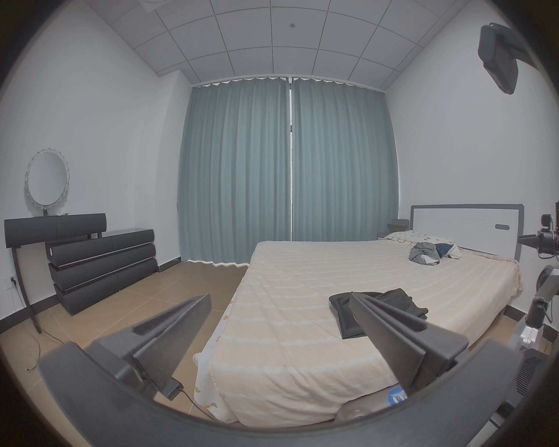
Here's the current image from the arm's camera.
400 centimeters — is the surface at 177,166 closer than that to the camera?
yes
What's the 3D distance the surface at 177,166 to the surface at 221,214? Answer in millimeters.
1005 millimeters
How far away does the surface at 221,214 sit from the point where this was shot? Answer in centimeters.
198.6 centimeters
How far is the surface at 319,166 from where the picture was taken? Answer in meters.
1.922 meters
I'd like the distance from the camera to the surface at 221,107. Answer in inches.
72.8 inches
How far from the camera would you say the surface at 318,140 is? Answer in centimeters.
189.0 centimeters
